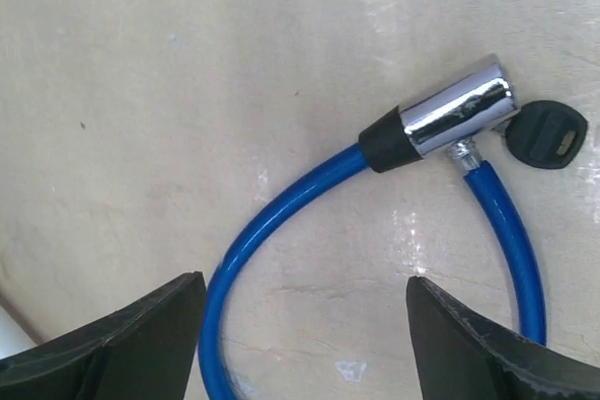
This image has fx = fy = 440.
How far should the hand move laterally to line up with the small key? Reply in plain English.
Laterally, the small key lies away from the gripper tips by 0.095 metres right.
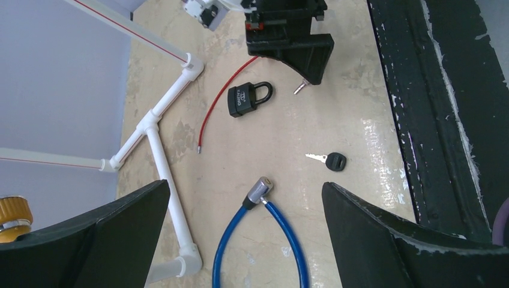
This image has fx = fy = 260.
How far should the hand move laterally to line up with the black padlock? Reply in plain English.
Laterally, the black padlock lies away from the gripper tips by 0.020 metres left.
